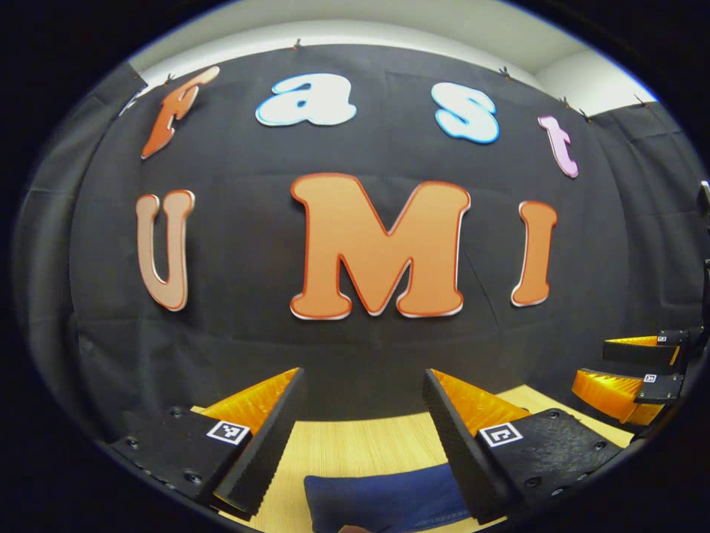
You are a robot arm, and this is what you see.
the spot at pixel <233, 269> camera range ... 19.7 in
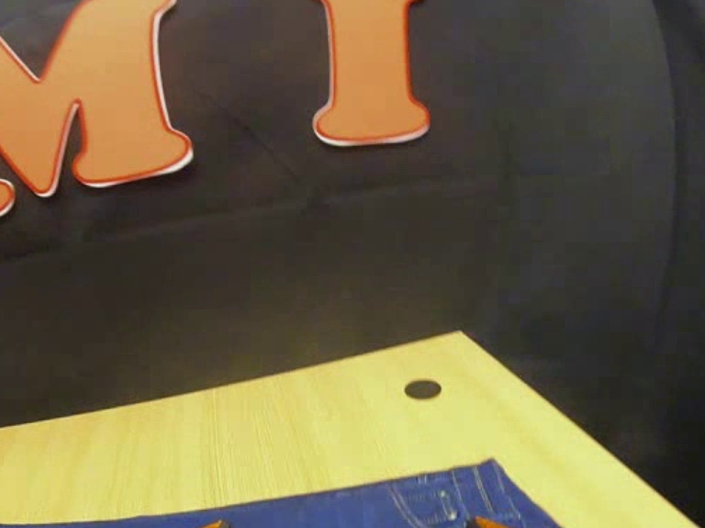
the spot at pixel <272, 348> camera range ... 24.8 in
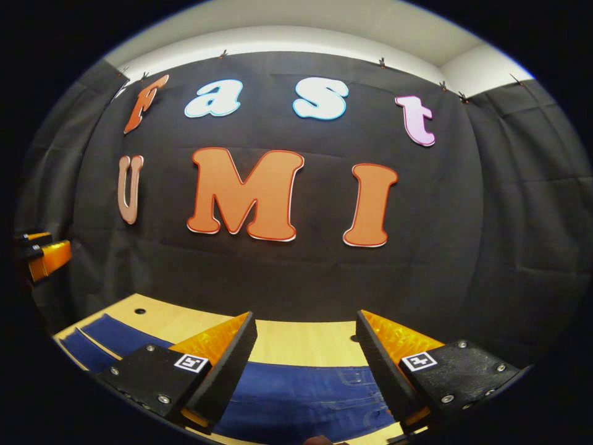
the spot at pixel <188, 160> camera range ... 20.2 in
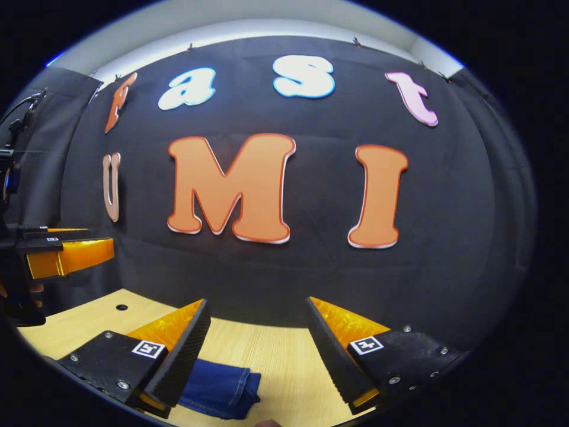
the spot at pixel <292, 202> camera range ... 17.9 in
